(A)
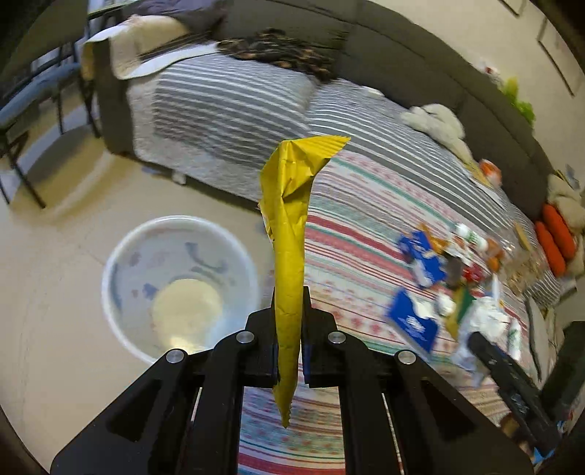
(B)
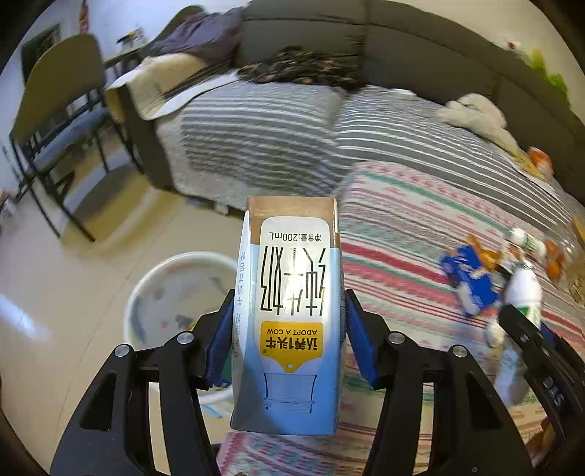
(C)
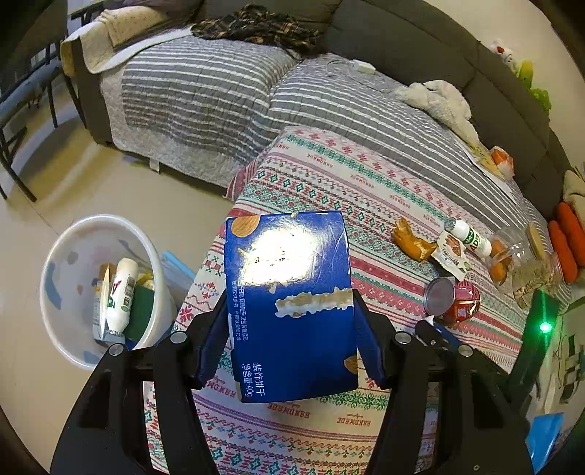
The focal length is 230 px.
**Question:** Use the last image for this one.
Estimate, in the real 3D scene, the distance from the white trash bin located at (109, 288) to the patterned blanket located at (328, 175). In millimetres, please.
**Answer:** 371

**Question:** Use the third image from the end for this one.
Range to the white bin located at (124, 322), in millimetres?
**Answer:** 195

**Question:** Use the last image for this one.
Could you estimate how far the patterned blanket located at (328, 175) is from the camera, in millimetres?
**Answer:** 314

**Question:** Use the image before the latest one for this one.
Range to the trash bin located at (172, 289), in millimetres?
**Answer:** 294

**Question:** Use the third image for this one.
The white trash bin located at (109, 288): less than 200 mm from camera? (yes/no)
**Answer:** no

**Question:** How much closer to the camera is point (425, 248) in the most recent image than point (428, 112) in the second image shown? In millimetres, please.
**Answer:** 232

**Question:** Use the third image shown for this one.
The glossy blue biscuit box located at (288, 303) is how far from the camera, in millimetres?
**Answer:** 100

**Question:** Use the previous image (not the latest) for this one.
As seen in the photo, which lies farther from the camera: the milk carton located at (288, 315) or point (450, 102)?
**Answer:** point (450, 102)

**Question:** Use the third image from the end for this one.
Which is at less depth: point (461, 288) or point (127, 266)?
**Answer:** point (127, 266)

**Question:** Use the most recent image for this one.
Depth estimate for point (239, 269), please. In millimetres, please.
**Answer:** 102

